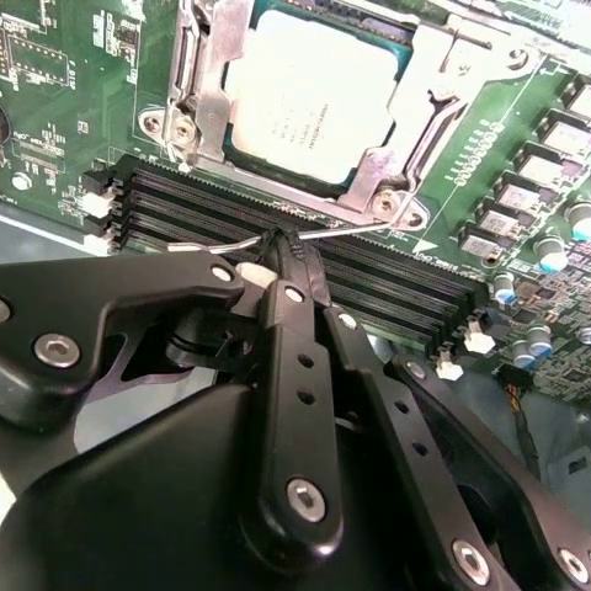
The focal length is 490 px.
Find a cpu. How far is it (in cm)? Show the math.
Pixel: (310, 99)
Edges: (229, 67), (389, 129)
Apparent span = √((389 − 229)² + (129 − 67)²) = 172 px
Physical span ≈ 4.9 cm
Depth = focal length × physical span / apparent span = 490 × 4.9 / 172 = 14.0 cm
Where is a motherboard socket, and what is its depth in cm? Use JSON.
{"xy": [421, 94], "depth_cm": 13.2}
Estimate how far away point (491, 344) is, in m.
0.177
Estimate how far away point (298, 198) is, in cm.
16.9
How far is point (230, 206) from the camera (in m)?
0.179
